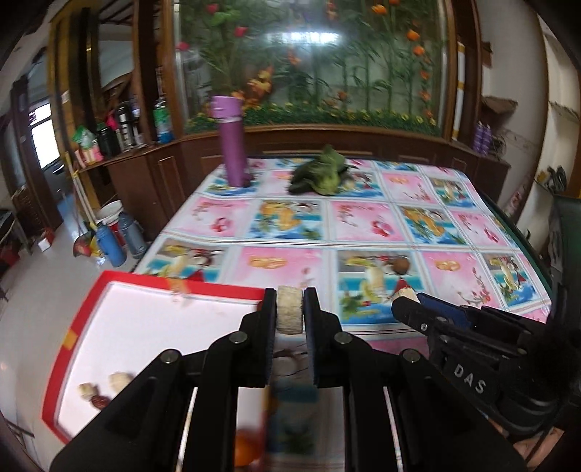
Query: In terms of distance to the camera, which is greater: the surface at column 369, row 355 or the surface at column 315, row 76? Answer in JSON.
Result: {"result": "surface at column 315, row 76"}
Query: depth check: the surface at column 217, row 245 vs the surface at column 127, row 224, which is farther
Answer in JSON.
Result: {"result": "surface at column 127, row 224"}
Query: I want to know how far the surface at column 129, row 216 is from the camera. Measure in centimeters. Answer in JSON.
Result: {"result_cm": 129.3}
Query: I want to know how far the surface at column 279, row 104 is from the camera. Measure in centimeters. Answer in JSON.
Result: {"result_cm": 116.7}
Query: What is the depth value of the surface at column 358, row 134? Measure in centimeters. Answer in JSON.
Result: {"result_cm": 114.1}
